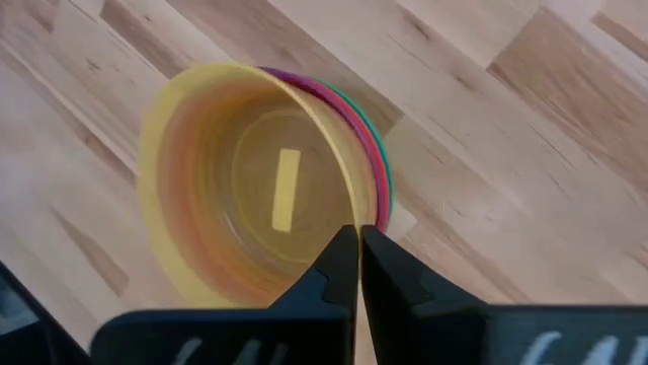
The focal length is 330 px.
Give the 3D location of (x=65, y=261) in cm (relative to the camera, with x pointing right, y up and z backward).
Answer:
(-27.3, -8.1, -33.3)

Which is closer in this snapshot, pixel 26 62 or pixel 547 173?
pixel 547 173

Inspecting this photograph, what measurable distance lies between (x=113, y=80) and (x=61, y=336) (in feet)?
0.987

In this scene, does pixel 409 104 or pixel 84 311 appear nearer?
pixel 409 104

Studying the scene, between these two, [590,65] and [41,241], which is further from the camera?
[41,241]

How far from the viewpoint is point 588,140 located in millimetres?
167

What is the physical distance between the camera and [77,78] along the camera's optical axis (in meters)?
0.275

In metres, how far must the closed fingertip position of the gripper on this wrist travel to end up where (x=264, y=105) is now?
0.075

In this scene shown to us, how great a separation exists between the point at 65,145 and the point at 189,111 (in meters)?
0.246

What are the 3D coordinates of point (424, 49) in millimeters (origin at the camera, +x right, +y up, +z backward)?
(53, 75, -183)

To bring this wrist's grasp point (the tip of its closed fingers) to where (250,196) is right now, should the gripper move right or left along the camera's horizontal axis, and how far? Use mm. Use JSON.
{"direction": "left", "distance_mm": 48}

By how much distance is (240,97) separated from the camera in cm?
13.9

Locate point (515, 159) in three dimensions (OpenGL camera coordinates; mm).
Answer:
(102, 13, -180)

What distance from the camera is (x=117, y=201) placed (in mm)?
289

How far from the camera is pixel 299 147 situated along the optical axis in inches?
5.85

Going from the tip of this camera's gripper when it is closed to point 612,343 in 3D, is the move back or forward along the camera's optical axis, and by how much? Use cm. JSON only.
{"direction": "back", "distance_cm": 7.4}

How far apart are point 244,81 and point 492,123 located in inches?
5.25

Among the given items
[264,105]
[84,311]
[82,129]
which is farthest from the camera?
[84,311]

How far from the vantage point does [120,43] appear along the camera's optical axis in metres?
0.253

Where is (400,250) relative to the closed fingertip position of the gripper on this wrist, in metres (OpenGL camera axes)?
(0.007, 0.001, 0.025)

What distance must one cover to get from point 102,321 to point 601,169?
435 mm

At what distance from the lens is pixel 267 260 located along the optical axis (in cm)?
14.8

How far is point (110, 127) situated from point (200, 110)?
19.0 cm

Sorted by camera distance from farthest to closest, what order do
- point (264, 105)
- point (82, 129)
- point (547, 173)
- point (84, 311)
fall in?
point (84, 311), point (82, 129), point (547, 173), point (264, 105)

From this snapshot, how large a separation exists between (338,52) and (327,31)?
0.55 inches

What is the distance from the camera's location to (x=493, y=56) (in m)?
0.173

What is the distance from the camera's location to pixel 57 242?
0.332 meters
